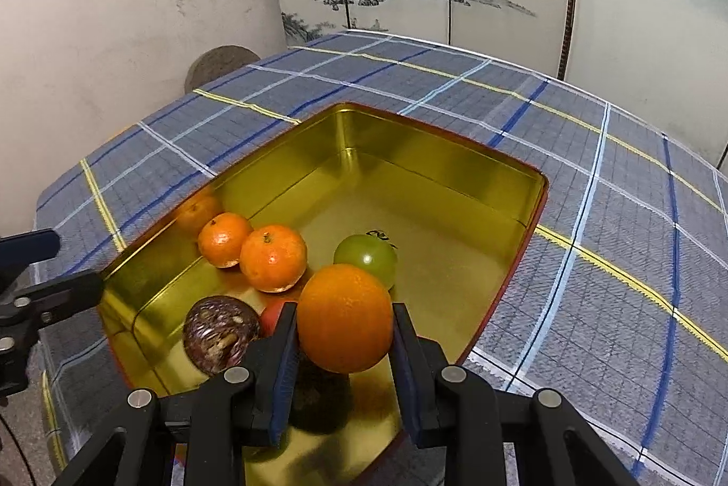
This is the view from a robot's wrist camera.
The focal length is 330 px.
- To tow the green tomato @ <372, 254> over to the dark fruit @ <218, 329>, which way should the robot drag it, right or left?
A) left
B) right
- A) left
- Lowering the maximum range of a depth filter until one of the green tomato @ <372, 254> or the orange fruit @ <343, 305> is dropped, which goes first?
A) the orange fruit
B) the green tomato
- B) the green tomato
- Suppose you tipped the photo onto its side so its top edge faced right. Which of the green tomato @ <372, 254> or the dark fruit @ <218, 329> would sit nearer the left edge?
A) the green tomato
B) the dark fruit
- B) the dark fruit
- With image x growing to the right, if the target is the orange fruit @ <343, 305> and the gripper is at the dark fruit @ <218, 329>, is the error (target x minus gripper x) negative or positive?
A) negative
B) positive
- B) positive
